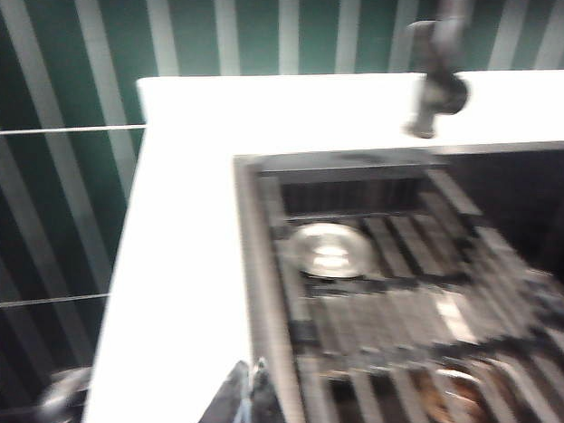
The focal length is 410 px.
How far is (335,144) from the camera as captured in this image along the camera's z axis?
0.513 metres

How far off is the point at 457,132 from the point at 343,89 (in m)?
0.167

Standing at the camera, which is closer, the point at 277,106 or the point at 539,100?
the point at 277,106

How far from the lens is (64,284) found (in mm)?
670

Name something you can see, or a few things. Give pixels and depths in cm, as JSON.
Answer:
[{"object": "slatted rack", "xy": [392, 293], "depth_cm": 39.4}, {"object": "round metal drain", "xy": [329, 249], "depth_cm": 41.8}]

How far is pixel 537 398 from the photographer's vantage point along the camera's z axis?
1.018ft

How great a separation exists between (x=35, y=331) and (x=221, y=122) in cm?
49.8

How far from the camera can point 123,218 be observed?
0.621m

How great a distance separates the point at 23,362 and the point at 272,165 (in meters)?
0.638

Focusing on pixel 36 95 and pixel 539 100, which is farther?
pixel 539 100

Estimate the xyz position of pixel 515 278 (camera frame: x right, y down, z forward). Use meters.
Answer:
(0.192, 0.055, 0.335)

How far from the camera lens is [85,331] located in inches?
29.01

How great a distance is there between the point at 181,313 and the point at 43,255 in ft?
1.500

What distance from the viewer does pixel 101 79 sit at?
51.0cm

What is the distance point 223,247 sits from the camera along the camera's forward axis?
1.115 feet

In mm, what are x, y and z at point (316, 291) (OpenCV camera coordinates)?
(33, 77, 394)

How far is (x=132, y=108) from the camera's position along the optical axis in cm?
53.6

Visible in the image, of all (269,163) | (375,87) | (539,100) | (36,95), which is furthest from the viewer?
(539,100)
